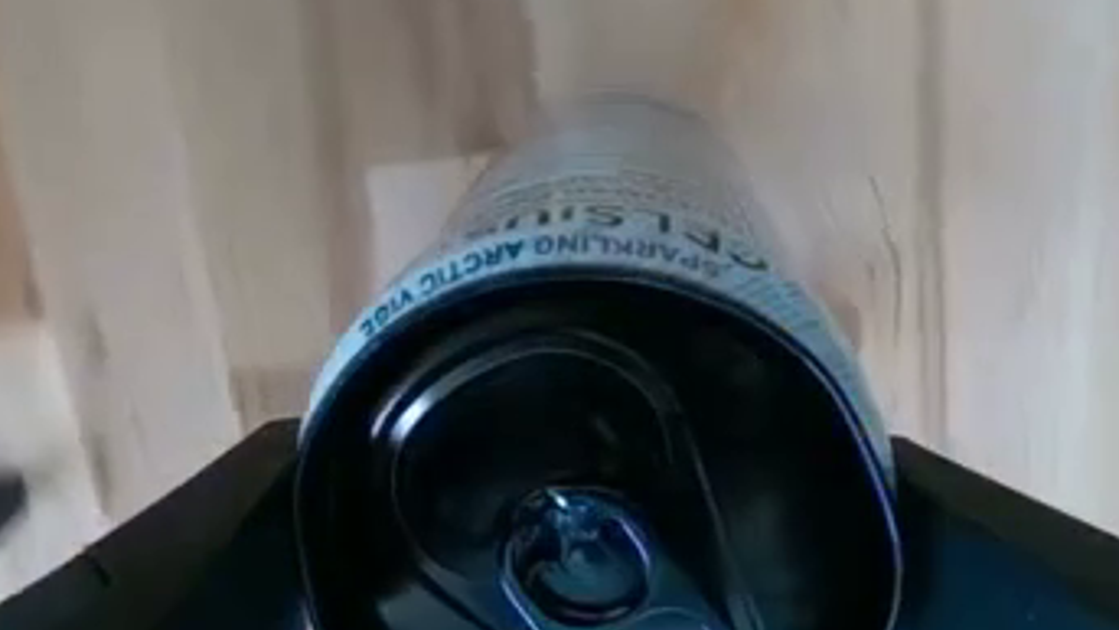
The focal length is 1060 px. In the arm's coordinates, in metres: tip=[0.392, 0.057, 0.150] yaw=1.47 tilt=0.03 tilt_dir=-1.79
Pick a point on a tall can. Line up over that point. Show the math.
Tall can: at (598, 481)
Going straight down, the gripper lands at: (615, 471)
Error right in the image ≈ -0.003 m
Error up in the image ≈ 0.009 m
Image right, in the arm's axes = (cos(yaw), sin(yaw)) = (cos(1.47), sin(1.47)) = (0.101, 0.995)
Image up, in the arm's axes = (-sin(yaw), cos(yaw)) = (-0.995, 0.101)
Move = error right * image right + error up * image up = -0.003 * (0.101, 0.995) + 0.009 * (-0.995, 0.101) = (-0.009, -0.002) m
New position = tip + move = (0.392, 0.057) + (-0.009, -0.002) = (0.383, 0.055) m
Length of the move = sqrt((-0.009)^2 + (-0.002)^2) = 0.009 m
Already lined up (within 0.02 m)? 0.009 < 0.02, so yes
